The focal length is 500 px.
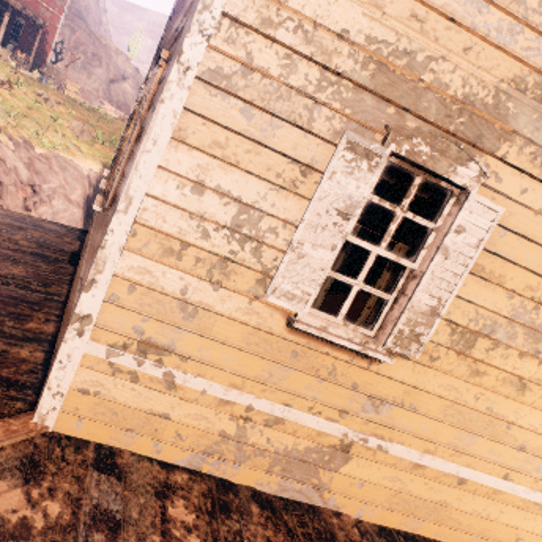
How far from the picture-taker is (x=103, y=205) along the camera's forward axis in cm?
511

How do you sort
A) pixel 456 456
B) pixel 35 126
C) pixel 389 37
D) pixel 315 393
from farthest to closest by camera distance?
pixel 35 126 → pixel 456 456 → pixel 315 393 → pixel 389 37

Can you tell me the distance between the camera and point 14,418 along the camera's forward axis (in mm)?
3628

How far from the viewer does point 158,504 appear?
12.0 feet

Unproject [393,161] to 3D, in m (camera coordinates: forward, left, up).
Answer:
(4.03, -0.87, 0.81)

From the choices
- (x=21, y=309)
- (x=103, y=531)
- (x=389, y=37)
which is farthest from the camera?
(x=21, y=309)

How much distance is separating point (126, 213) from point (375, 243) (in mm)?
10324

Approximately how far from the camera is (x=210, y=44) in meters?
3.39

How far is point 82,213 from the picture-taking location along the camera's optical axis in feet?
66.7

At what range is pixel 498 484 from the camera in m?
5.22

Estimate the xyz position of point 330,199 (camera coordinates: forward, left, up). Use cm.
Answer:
(389, -40, 52)

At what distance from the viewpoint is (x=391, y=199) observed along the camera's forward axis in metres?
13.0

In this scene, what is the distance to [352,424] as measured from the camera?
458 cm

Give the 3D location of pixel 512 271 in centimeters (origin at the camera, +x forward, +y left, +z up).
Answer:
(459, -194, -2)

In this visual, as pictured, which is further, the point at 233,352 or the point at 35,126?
the point at 35,126

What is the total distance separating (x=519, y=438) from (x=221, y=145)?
3918mm

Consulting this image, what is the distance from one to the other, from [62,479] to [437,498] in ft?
11.6

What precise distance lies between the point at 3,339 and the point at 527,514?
5.57 metres

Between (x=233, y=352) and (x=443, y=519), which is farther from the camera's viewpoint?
(x=443, y=519)

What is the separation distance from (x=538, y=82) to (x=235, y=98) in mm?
2285

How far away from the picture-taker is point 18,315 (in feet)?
17.9

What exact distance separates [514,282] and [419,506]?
7.45 feet
